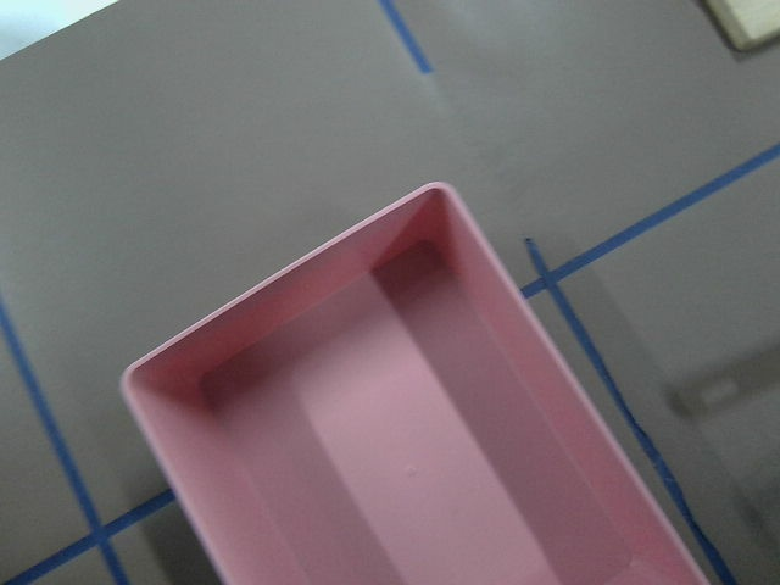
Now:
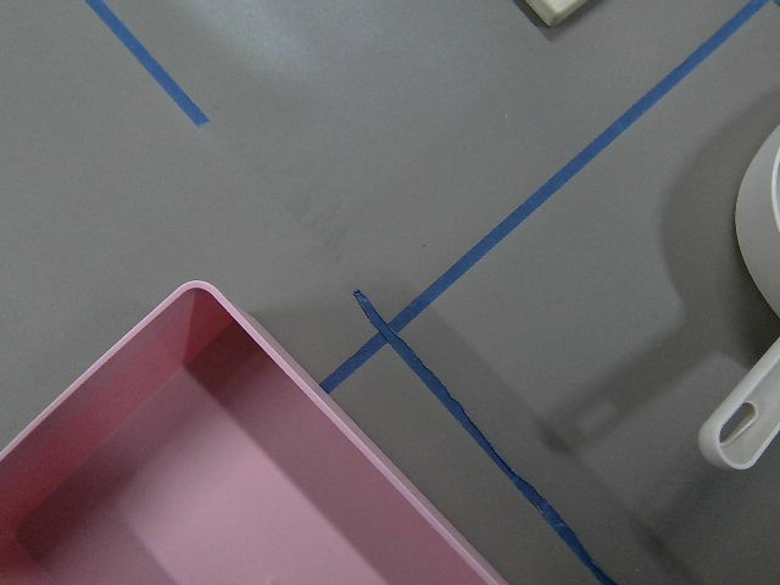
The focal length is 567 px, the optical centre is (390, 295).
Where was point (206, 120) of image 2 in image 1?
[431, 69]
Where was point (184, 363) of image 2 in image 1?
[370, 268]
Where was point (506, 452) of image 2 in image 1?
[633, 405]
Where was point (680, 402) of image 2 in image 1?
out of view
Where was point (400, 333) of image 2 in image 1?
[559, 282]
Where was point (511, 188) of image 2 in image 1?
[679, 180]
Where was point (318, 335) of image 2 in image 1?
hidden
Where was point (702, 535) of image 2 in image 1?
out of view
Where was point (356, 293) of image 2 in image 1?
[527, 240]
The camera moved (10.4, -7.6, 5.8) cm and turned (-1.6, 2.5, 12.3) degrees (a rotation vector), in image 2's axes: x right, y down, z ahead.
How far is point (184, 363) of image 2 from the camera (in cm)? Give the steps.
Match in image 1: (370, 268)
Lens distortion: small
Without the rotation = (370, 268) rotated by (1.6, -2.5, -12.3) degrees = (338, 260)
Parallax in x = 338 - 184 = 154 px
Pixels from centre = 338 - 390 = -52 px
Depth = (focal length * move right - pixels from centre * move ahead) / parallax = (567 * 10.4 - (-52) * 5.8) / 154 = (5896.8 - (-301.6)) / 154 = 6198.4 / 154 = 40.2 cm
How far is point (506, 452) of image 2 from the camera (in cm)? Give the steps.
Match in image 1: (633, 405)
Lens distortion: small
Without the rotation = (633, 405) rotated by (1.6, -2.5, -12.3) degrees = (619, 337)
Parallax in y = 337 - 452 = -115 px
Pixels from centre = 337 - 295 = 42 px
Depth = (focal length * move down - pixels from centre * move ahead) / parallax = (567 * (-7.6) - 42 * 5.8) / (-115) = (-4309.2 - 243.6) / (-115) = -4552.8 / (-115) = 39.6 cm
